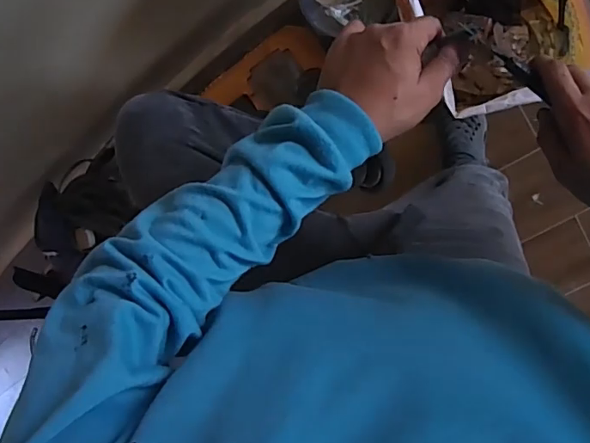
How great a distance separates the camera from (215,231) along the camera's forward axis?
32.7 cm

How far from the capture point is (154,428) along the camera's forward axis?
0.243 metres

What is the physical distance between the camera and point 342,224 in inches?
24.41

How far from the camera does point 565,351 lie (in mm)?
292

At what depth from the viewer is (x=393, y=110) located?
35.3 cm

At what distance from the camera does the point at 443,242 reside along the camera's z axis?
1.884 feet

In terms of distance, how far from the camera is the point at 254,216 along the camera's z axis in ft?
1.107

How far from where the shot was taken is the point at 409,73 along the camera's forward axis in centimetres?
35.4
